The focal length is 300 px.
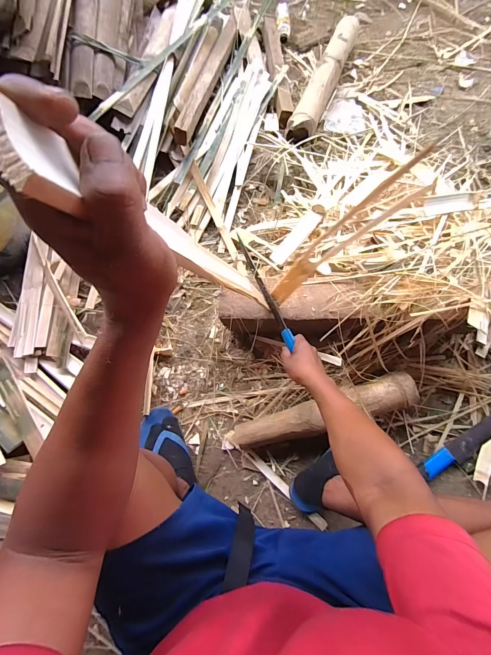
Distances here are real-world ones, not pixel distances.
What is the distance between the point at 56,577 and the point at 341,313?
0.611 metres

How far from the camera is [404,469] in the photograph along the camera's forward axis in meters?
0.349

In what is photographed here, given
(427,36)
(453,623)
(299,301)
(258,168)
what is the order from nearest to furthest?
1. (453,623)
2. (299,301)
3. (258,168)
4. (427,36)

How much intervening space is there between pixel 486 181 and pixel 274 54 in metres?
0.916

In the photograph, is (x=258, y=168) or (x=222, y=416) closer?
(x=222, y=416)

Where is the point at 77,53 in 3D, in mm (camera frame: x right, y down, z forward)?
(-483, -789, 878)

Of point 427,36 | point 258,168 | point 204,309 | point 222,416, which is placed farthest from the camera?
point 427,36

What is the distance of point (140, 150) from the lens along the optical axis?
3.106ft

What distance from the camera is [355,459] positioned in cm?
40.0

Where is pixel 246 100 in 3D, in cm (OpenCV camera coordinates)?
(0.3, -77.0, 103.7)

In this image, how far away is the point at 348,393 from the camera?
27.67 inches

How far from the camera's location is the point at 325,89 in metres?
1.031

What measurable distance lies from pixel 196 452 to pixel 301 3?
6.318 feet

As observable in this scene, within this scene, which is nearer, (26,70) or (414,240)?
(414,240)

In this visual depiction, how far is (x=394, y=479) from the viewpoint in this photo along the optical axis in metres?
0.355

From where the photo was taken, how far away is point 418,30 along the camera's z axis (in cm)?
132.6

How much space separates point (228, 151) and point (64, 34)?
537 millimetres

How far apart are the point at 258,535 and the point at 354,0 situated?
2.080 metres

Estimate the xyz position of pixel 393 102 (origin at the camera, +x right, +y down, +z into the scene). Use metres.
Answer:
(0.539, -0.816, 1.108)

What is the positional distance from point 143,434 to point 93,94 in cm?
96.7

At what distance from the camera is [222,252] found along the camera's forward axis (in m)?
0.901

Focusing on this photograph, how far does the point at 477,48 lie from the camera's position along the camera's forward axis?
124.6 cm
